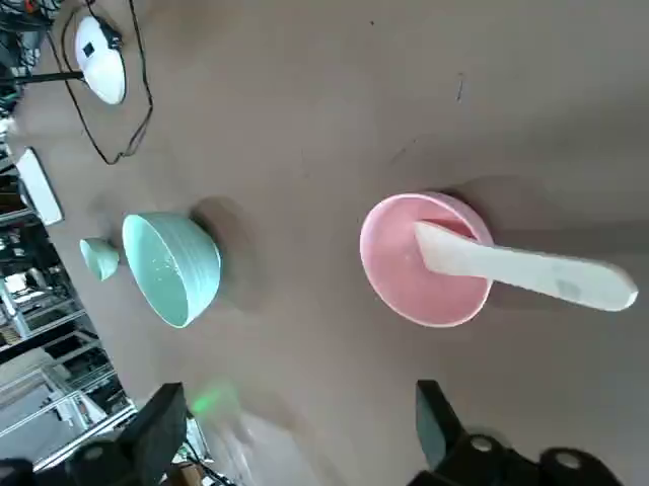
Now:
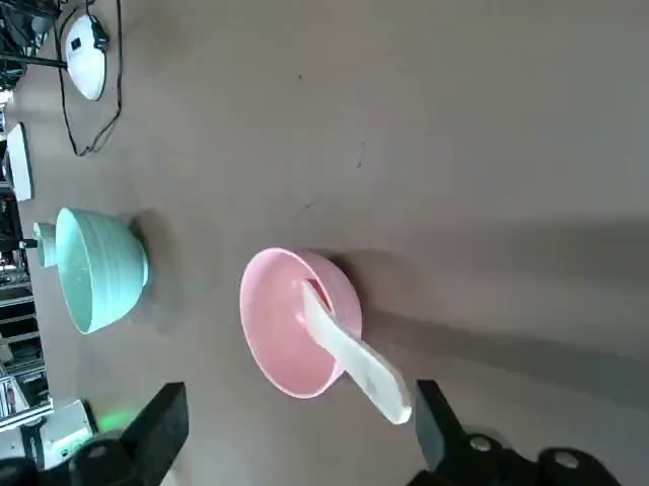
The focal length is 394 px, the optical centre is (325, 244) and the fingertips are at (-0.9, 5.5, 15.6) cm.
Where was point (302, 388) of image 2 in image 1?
[450, 317]
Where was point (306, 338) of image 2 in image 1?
[431, 274]
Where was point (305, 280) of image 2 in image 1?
[420, 221]
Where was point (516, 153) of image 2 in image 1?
out of view
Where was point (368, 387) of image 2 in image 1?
[563, 290]
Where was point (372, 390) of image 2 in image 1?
[572, 291]
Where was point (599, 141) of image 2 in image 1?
out of view
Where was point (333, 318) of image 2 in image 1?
[481, 244]
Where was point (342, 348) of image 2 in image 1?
[506, 266]
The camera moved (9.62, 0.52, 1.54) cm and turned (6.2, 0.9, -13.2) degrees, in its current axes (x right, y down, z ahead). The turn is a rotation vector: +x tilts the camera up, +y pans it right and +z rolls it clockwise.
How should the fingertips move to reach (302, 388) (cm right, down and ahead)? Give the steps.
Same point in image 1: (450, 317)
Lens distortion: small
Without the rotation = (450, 317) rotated by (-6.2, -0.9, 13.2) degrees = (422, 388)
Parallax in x = 422 − 302 = 120 px
Pixels from centre = 422 − 325 = 97 px
Depth = (focal length × move right − pixels from centre × move ahead) ÷ parallax = (394 × 9.62 − 97 × 1.54) ÷ 120 = (3790.28 − 149.38) ÷ 120 = 3640.9 ÷ 120 = 30.3 cm
Right of the camera = (x − centre x) × depth ÷ focal length = (302 − 325) × 30.3 ÷ 394 = -1.8 cm
Down from the camera = (y − centre y) × depth ÷ focal length = (388 − 244) × 30.3 ÷ 394 = 11.1 cm
From the fingertips = (right, down, depth) − fingertips = (-1.8, 11.1, 30.3) − (-0.9, 5.5, 15.6) = (-0.9, 5.6, 14.7) cm
If I closed now, would that point be between the fingertips? no
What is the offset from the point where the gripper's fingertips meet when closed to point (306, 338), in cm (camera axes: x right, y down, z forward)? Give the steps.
Same point in image 1: (431, 274)
Lens distortion: small
Without the rotation = (431, 274) rotated by (-6.2, -0.9, 13.2) degrees = (412, 340)
Parallax in x = 412 − 306 = 106 px
Pixels from centre = 412 − 325 = 87 px
Depth = (focal length × move right − pixels from centre × move ahead) ÷ parallax = (394 × 9.62 − 87 × 1.54) ÷ 106 = (3790.28 − 133.98) ÷ 106 = 3656.3 ÷ 106 = 34.5 cm
Right of the camera = (x − centre x) × depth ÷ focal length = (306 − 325) × 34.5 ÷ 394 = -1.7 cm
Down from the camera = (y − centre y) × depth ÷ focal length = (338 − 244) × 34.5 ÷ 394 = 8.2 cm
From the fingertips = (right, down, depth) − fingertips = (-1.7, 8.2, 34.5) − (-0.9, 5.5, 15.6) = (-0.8, 2.7, 18.9) cm
If I closed now, would that point be between the fingertips? no
